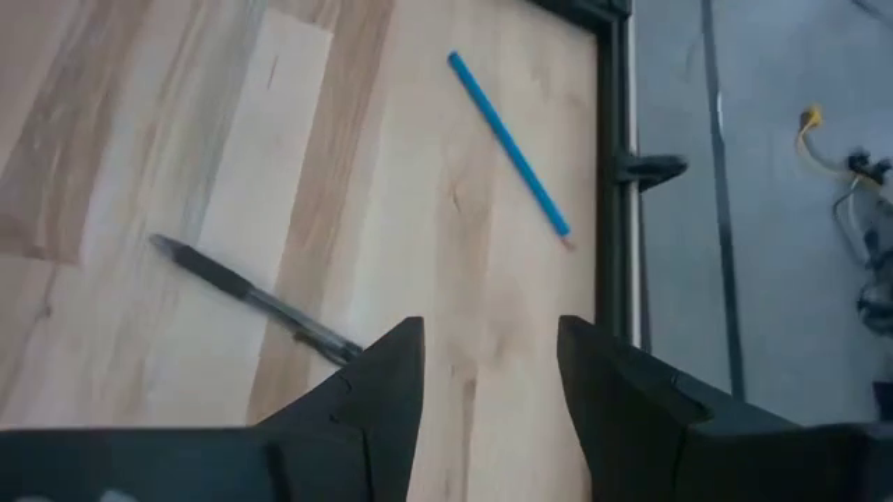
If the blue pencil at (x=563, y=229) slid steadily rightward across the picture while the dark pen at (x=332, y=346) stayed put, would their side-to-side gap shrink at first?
no
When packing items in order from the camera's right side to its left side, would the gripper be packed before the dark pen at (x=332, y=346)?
yes
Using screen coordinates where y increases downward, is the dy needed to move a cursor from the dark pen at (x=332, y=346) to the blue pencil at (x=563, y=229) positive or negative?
negative
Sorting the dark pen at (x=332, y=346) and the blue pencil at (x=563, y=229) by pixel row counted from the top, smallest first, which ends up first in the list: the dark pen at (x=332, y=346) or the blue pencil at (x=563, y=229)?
the blue pencil
